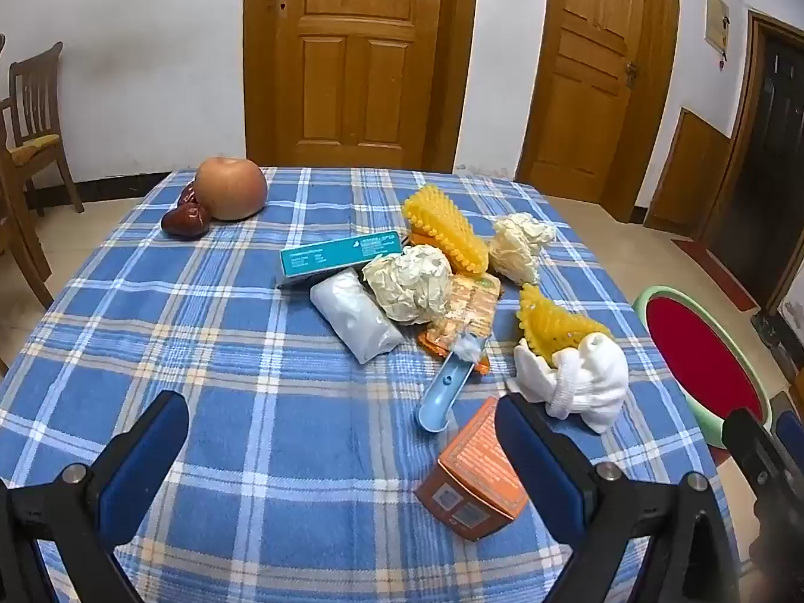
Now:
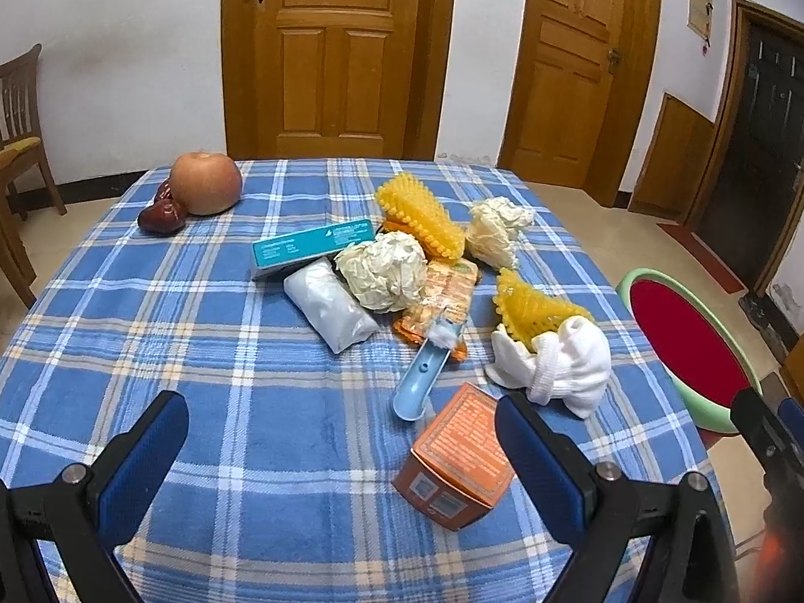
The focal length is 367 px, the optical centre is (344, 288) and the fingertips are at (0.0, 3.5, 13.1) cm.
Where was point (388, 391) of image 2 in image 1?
[413, 403]
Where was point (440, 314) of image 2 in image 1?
[464, 328]
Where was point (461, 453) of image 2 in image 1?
[486, 465]
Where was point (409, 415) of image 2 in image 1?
[433, 426]
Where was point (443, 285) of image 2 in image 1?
[467, 299]
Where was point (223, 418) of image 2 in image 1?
[247, 425]
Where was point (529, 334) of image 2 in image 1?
[550, 350]
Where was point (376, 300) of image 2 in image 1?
[403, 312]
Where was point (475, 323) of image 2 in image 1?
[497, 337]
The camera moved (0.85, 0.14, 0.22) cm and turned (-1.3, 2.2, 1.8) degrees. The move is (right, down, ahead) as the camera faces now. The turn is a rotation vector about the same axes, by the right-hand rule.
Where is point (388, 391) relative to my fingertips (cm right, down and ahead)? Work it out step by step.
Match in image 1: (413, 403)
Lens distortion: too large to triangulate
Estimated depth: about 20.7 cm
Right of the camera: about 2.6 cm
Down from the camera: about 6.0 cm
From the fingertips = (right, down, depth) - fingertips = (2.6, 6.0, 20.7) - (0.0, 3.5, 13.1) = (2.6, 2.5, 7.6) cm
Would closing now pinch that exact spot? no
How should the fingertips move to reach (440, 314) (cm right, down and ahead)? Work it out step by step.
Match in image 1: (464, 328)
Lens distortion: small
Corrected for the turn = (464, 328) rotated by (1.3, -2.2, -1.8) degrees = (449, 316)
Parallax in x = 449 - 440 = 9 px, too small to triangulate
Estimated depth: about 23.3 cm
Right of the camera = (x - centre x) * depth / focal length = (440 - 344) * 23.3 / 367 = 6.1 cm
Down from the camera = (y - centre y) * depth / focal length = (314 - 288) * 23.3 / 367 = 1.7 cm
From the fingertips = (right, down, depth) - fingertips = (6.1, 1.7, 23.3) - (0.0, 3.5, 13.1) = (6.1, -1.8, 10.2) cm
Would closing now pinch that exact spot? no
